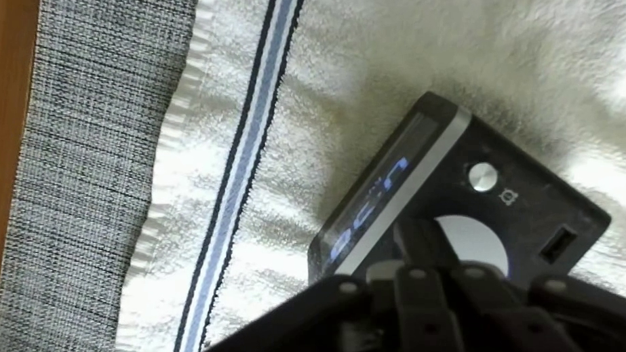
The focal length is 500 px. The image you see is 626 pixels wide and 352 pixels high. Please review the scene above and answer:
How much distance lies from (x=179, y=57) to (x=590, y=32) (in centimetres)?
19.8

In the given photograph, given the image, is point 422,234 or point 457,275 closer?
point 457,275

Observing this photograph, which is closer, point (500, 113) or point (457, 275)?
point (457, 275)

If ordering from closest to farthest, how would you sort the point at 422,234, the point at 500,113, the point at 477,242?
the point at 422,234 < the point at 477,242 < the point at 500,113

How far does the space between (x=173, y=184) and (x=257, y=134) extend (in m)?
0.054

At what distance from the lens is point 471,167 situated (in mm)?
179

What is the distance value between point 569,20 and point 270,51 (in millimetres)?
139

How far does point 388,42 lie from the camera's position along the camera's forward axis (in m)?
0.238

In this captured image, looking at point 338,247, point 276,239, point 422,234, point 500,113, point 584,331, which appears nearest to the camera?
point 584,331

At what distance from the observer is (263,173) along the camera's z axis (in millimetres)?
259

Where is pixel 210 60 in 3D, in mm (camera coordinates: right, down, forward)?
(-52, -58, 256)

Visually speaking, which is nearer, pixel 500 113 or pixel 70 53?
pixel 500 113

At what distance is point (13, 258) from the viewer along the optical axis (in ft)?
0.969

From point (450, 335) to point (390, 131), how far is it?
0.159 metres

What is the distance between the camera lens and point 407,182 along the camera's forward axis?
18.6 cm

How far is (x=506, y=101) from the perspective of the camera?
0.758 feet

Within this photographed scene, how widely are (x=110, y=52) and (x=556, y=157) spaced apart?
0.758ft

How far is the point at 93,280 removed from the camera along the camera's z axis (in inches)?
11.38

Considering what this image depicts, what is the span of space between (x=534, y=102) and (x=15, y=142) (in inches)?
10.87

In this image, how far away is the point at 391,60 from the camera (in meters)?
0.239

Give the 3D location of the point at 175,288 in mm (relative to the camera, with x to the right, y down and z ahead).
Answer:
(-75, 62, 275)

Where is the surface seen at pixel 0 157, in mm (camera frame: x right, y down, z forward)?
(-177, -10, 289)

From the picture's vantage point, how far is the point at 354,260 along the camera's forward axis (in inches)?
7.62
